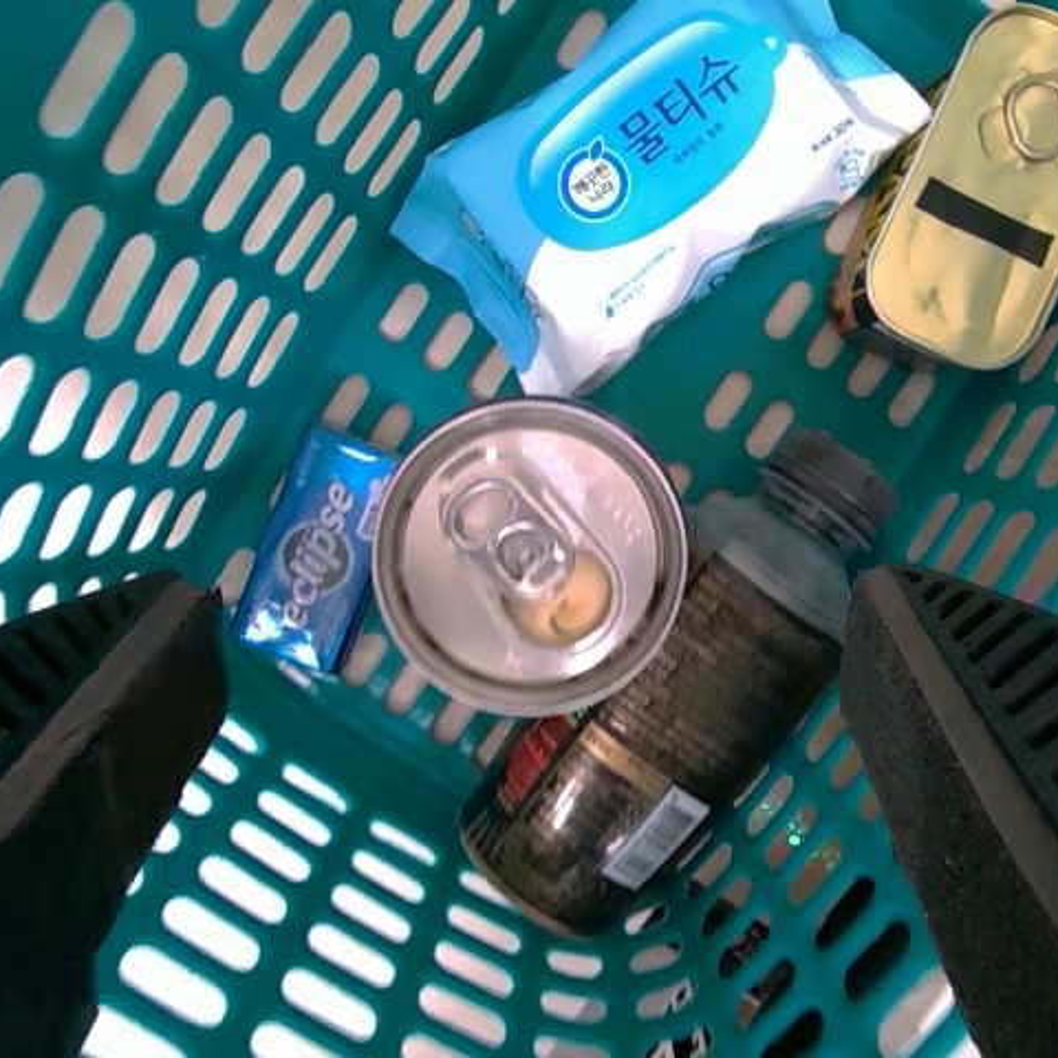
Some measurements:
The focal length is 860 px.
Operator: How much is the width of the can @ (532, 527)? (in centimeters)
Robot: Probably around 5.4 centimeters.
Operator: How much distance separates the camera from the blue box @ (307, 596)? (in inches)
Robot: Looks like 10.7 inches.
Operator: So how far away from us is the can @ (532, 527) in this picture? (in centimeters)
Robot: Close to 14.8 centimeters.
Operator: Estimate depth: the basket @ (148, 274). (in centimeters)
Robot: That's 19.3 centimeters.
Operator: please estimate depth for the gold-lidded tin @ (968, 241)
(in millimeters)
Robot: The gold-lidded tin @ (968, 241) sits about 249 millimeters away.
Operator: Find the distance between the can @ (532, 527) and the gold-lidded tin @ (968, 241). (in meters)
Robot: Straight line: 0.177 meters.
